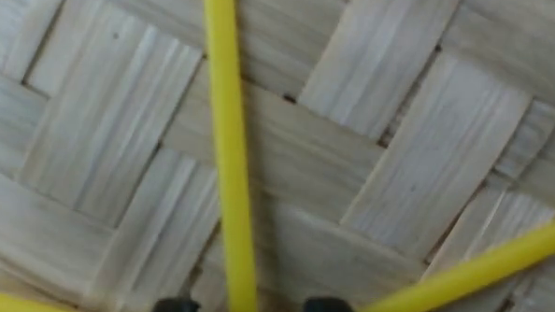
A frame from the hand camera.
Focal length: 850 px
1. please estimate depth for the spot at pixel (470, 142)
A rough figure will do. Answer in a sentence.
The estimated depth of the spot at pixel (470, 142) from the camera is 5 in.
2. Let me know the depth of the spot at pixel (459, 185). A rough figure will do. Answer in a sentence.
Along the camera's viewing axis, the spot at pixel (459, 185) is 5 in out.
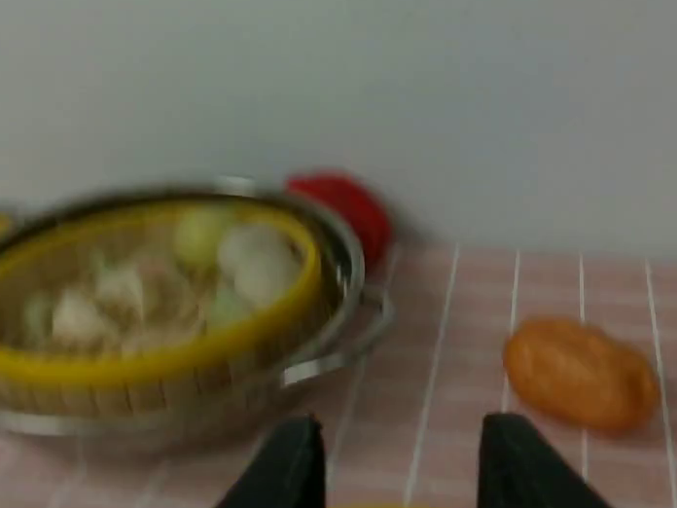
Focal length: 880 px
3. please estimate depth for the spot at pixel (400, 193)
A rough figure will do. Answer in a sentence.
The estimated depth of the spot at pixel (400, 193) from the camera is 26 in.
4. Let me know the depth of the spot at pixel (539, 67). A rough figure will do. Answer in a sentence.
Along the camera's viewing axis, the spot at pixel (539, 67) is 22 in out.
